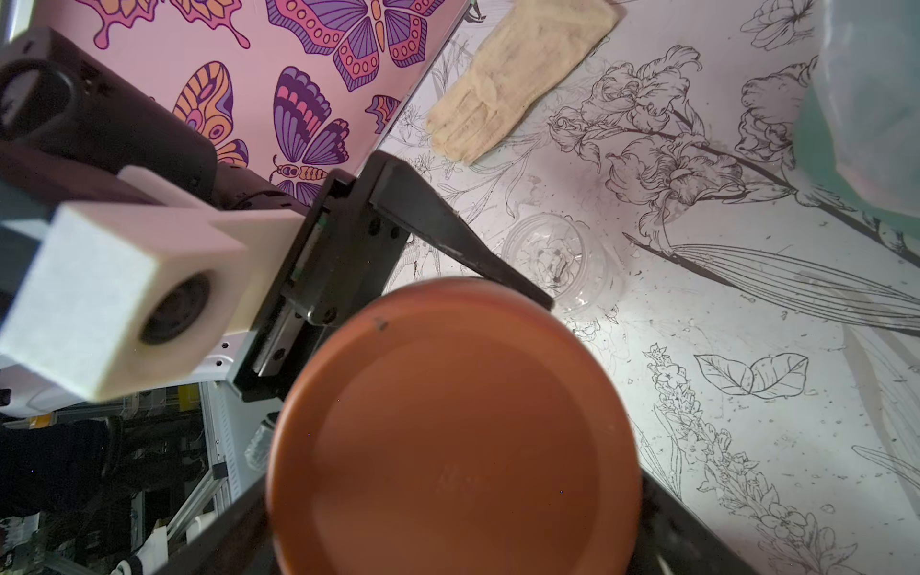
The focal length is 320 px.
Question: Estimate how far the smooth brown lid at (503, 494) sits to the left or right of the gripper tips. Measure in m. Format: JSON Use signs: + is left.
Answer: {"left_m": -0.010}

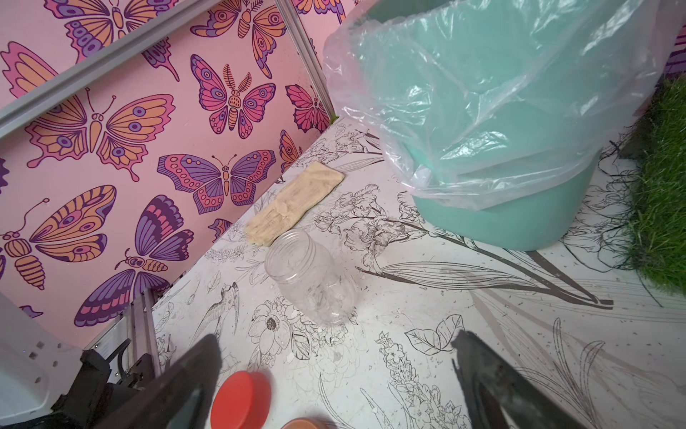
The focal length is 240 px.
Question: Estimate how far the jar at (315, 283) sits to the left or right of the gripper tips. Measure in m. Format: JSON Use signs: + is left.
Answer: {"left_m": 0.026}

